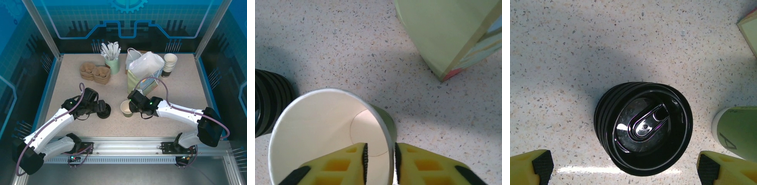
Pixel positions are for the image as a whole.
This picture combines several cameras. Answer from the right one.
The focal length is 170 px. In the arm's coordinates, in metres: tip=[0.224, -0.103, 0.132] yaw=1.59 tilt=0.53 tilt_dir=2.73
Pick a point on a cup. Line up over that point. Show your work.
Cup: pixel (738, 128)
Where the gripper would land: (609, 137)
Offset right in the image ≈ 0.163 m
Offset up in the image ≈ -0.002 m
Image right, in the arm's axes = (cos(yaw), sin(yaw)) = (cos(1.59), sin(1.59)) = (-0.019, 1.000)
Image up, in the arm's axes = (-sin(yaw), cos(yaw)) = (-1.000, -0.019)
Move = offset right · image right + offset up · image up = 0.163 · (-0.019, 1.000) + (-0.002) · (-1.000, -0.019) = (-0.001, 0.163) m
New position = tip + move = (0.224, -0.103) + (-0.001, 0.163) = (0.223, 0.060) m
Distance to move = √((-0.001)² + 0.163²) = 0.163 m
Lined up before the move (within 0.02 m)? 0.163 ≥ 0.02, so no
